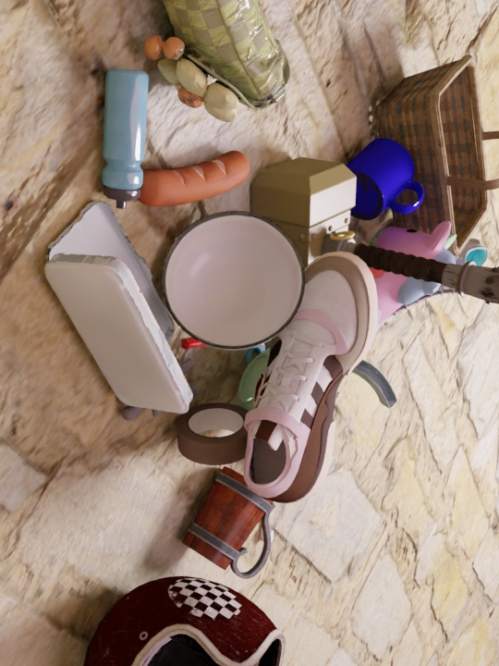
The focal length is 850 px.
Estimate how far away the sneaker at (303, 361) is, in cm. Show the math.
Edge pixels: (355, 255), (263, 498)
Real size parallel to the image plane ≈ 28.5 cm
Size in the image = √((355 − 263)² + (498 − 255)²) = 260 px
Distance from the camera = focal length × real size / size in the image = 850 × 28.5 / 260 = 93.2 cm
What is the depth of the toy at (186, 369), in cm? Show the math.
Edge pixels: (122, 418), (192, 362)
Real size parallel to the image plane ≈ 10.1 cm
Size in the image = √((192 − 122)² + (418 − 362)²) = 90 px
Distance from the camera = focal length × real size / size in the image = 850 × 10.1 / 90 = 95.4 cm
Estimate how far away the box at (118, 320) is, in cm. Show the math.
Edge pixels: (71, 223), (182, 414)
Real size parallel to the image plane ≈ 21.9 cm
Size in the image = √((182 − 71)² + (414 − 223)²) = 221 px
Distance from the camera = focal length × real size / size in the image = 850 × 21.9 / 221 = 84.2 cm
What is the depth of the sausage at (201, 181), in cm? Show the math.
Edge pixels: (140, 193), (250, 168)
Real size parallel to the image plane ≈ 12.0 cm
Size in the image = √((250 − 140)² + (193 − 168)²) = 113 px
Distance from the camera = focal length × real size / size in the image = 850 × 12.0 / 113 = 90.3 cm
